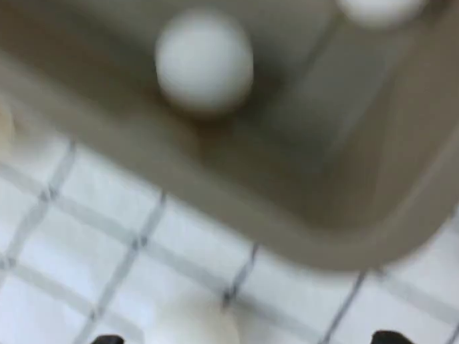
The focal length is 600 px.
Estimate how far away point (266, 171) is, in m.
0.268
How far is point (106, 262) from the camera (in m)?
0.282
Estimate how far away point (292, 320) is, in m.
0.278
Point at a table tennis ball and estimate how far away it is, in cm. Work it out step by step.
Location: (205, 61)
Edges: (156, 62), (252, 62)
Apparent size = 252 - 156 = 96 px
Real size ≈ 4.1 cm
Distance from the camera = focal length · real size / apparent size = 600 · 4.1 / 96 = 25.6 cm
